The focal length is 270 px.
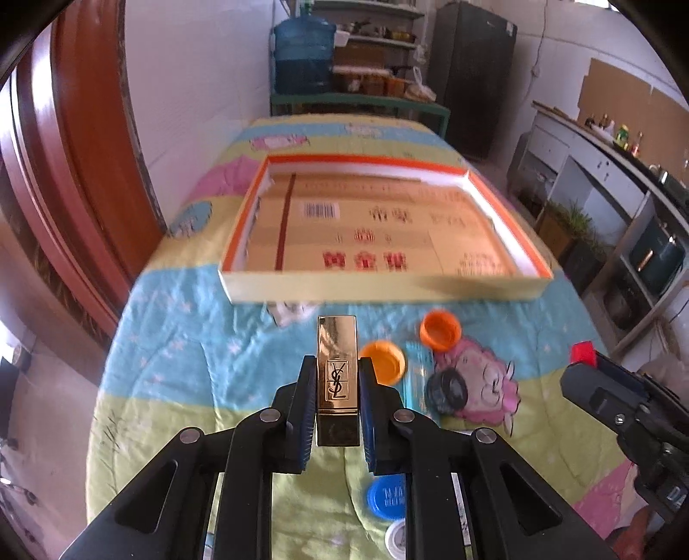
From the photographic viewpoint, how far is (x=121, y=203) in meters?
0.181

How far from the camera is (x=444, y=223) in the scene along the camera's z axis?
0.279 metres

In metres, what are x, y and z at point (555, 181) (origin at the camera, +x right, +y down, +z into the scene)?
(1.148, -0.608, 0.968)

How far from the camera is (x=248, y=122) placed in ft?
1.928

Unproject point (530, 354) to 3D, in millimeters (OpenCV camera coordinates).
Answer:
(164, 51, 182)

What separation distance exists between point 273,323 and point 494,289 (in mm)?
185

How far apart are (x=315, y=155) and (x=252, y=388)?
0.298m

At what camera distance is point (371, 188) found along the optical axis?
320 millimetres

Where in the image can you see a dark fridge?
(472, 73)

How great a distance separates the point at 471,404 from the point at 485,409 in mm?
12

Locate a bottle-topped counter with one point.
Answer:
(603, 142)

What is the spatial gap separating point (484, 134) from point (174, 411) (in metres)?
2.617

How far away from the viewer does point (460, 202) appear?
32.0 centimetres

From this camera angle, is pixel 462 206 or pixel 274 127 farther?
pixel 274 127

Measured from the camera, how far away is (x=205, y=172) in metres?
0.362

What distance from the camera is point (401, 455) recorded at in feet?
0.223

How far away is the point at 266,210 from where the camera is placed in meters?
0.275

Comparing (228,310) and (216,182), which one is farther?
(216,182)

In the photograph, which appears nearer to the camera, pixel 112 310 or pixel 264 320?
pixel 264 320

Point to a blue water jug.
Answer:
(304, 54)
